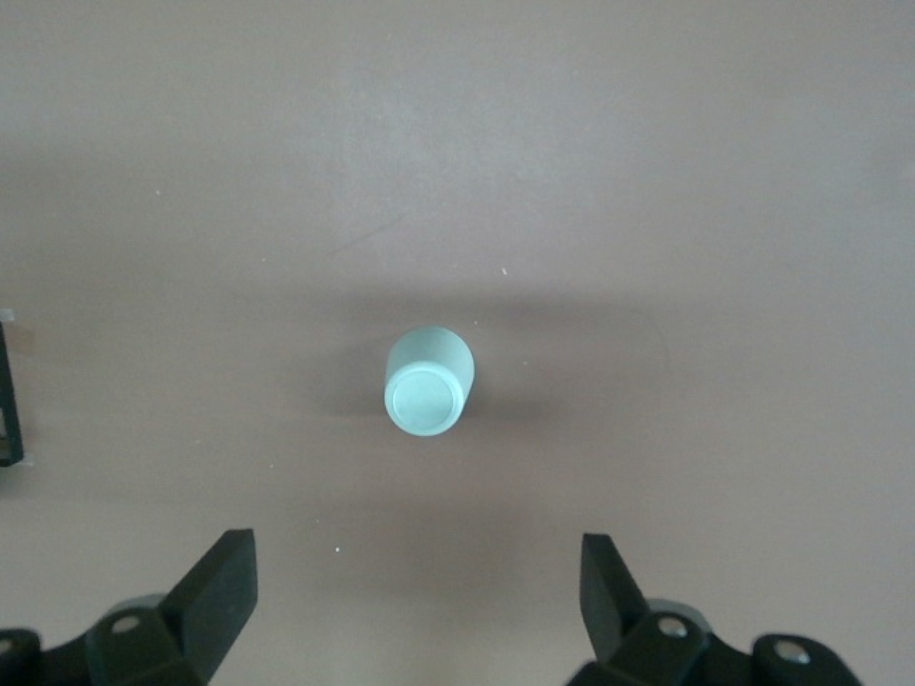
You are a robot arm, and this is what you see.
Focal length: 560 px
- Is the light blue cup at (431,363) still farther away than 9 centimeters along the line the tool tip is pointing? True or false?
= true
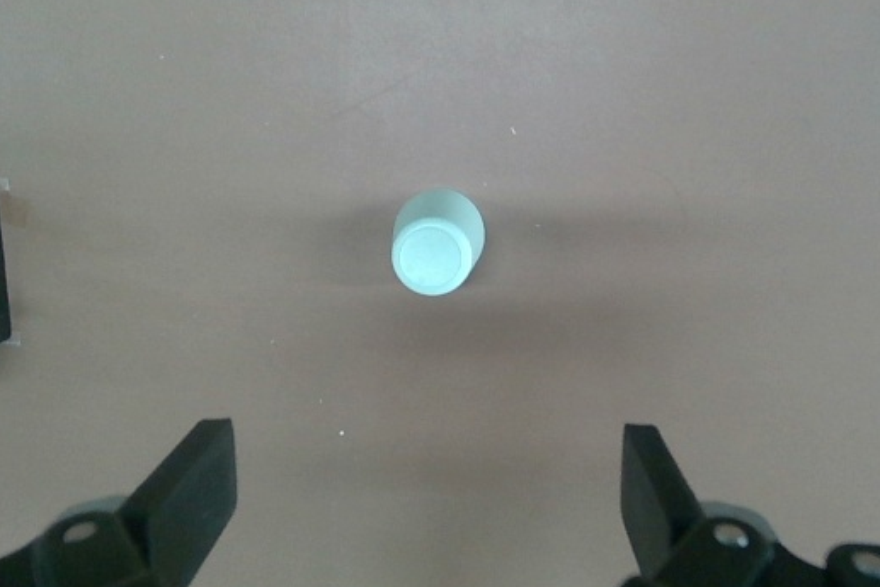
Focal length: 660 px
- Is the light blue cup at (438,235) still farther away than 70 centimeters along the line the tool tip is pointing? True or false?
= false
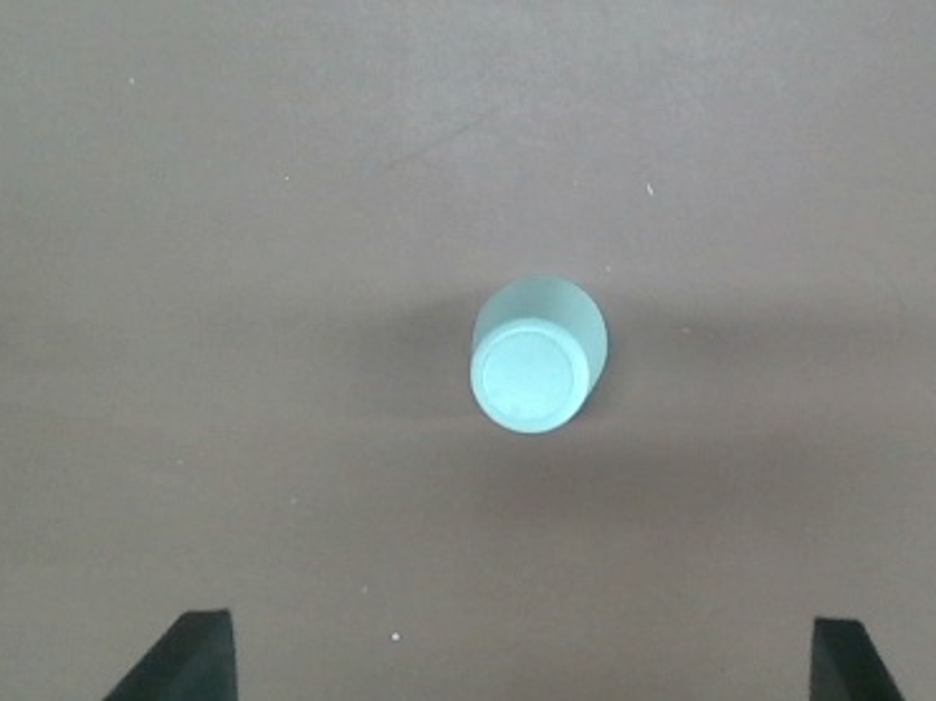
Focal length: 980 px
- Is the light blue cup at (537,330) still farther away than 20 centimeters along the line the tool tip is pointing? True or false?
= true
